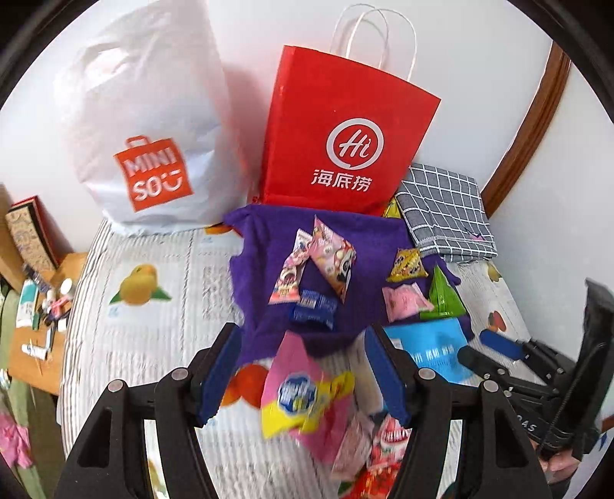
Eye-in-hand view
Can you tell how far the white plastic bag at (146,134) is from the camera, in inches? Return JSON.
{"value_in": 7.1}
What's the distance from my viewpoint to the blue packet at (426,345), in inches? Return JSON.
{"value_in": 8.9}
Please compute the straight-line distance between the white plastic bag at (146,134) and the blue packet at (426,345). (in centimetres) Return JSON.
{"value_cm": 38.4}
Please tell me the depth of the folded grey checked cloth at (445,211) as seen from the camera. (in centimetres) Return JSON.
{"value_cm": 44.6}
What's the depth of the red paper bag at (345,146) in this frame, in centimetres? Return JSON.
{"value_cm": 29.1}
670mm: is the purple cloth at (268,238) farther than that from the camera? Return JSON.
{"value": false}
